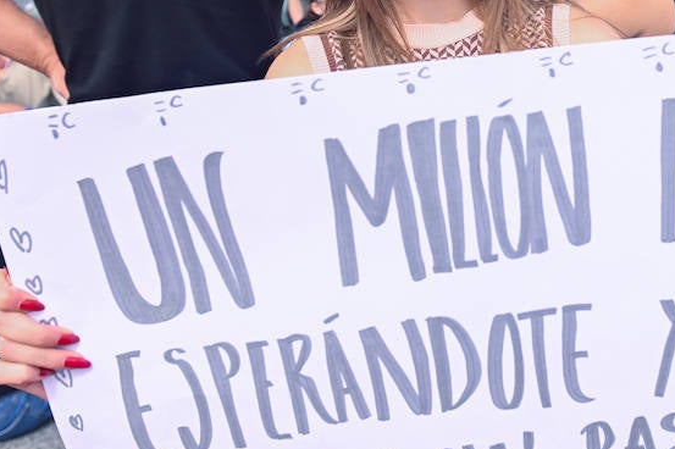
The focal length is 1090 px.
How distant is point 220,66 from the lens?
6.75 feet

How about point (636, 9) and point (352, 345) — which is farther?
point (636, 9)

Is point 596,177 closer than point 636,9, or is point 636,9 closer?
point 596,177

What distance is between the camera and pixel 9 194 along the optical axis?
1.59 m

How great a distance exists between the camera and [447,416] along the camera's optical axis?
64.9 inches

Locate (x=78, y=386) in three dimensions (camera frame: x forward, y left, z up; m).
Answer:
(1.67, 0.37, -0.23)

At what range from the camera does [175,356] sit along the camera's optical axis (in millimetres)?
1648

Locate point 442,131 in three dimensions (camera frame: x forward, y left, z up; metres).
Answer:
(1.53, -0.15, 0.13)

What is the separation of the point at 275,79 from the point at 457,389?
530mm

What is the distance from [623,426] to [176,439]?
668 millimetres

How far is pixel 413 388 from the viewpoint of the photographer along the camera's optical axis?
1639mm

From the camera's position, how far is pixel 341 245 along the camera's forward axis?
1589mm

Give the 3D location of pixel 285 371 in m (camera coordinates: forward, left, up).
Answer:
(1.65, 0.07, -0.21)

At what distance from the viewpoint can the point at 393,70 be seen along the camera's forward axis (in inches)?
58.5

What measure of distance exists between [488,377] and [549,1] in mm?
595

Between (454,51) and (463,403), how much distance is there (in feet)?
1.74

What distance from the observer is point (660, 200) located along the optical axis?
1529mm

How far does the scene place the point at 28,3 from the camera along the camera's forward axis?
336 inches

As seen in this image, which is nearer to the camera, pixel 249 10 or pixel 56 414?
pixel 56 414

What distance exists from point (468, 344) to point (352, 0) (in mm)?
557

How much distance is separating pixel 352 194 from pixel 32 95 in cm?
499
